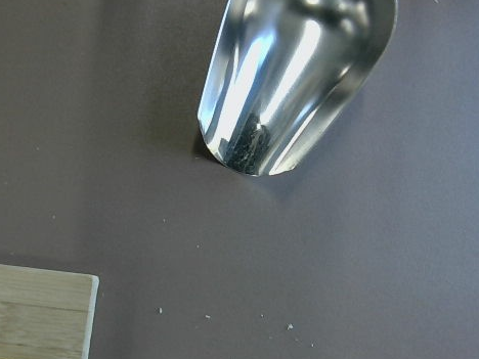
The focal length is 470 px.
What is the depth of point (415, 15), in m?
0.327
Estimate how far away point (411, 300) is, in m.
0.304
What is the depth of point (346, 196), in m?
0.308
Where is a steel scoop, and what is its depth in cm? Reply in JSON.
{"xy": [295, 68], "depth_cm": 29.4}
